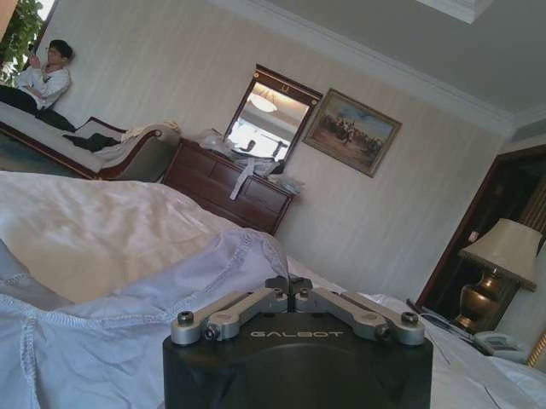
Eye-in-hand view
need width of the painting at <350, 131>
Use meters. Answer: 0.80 meters
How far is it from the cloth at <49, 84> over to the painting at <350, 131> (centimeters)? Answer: 318 centimeters
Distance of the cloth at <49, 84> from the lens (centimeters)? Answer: 349 centimeters
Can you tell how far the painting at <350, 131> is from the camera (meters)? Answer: 3.39 meters
